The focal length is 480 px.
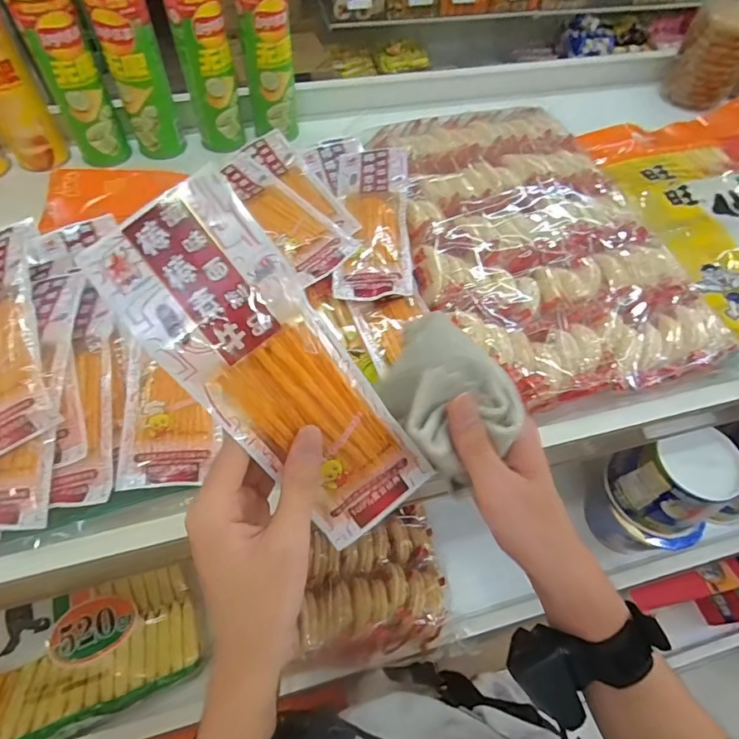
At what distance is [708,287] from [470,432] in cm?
43.2

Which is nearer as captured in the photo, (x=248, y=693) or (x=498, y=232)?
(x=248, y=693)

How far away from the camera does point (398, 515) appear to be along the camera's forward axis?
2.138 feet

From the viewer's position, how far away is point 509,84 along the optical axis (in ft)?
3.592

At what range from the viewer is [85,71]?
23.03 inches

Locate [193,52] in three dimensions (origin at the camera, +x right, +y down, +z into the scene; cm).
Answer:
(-22.2, -40.0, 60.3)

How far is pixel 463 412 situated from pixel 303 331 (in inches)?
4.16

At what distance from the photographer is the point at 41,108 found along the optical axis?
0.621 metres

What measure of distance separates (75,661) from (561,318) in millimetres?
680

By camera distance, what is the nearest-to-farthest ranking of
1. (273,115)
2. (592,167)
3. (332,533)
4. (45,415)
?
(332,533) → (45,415) → (592,167) → (273,115)

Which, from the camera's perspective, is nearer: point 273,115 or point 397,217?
point 397,217

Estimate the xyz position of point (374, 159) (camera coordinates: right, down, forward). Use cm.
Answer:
(0.6, -26.2, 59.5)

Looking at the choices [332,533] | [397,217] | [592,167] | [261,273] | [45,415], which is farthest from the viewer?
[592,167]

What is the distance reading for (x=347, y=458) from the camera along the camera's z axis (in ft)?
0.964

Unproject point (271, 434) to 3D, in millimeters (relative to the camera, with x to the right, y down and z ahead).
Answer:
(-56, 37, 271)

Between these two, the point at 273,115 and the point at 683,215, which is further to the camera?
the point at 273,115

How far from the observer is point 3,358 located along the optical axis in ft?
1.279

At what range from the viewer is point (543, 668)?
12.67 inches

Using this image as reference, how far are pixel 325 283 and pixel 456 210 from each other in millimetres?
185

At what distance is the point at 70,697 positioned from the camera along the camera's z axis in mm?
541

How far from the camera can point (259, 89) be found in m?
0.660

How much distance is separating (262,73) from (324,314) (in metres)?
0.382

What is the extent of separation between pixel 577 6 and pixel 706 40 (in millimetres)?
1876
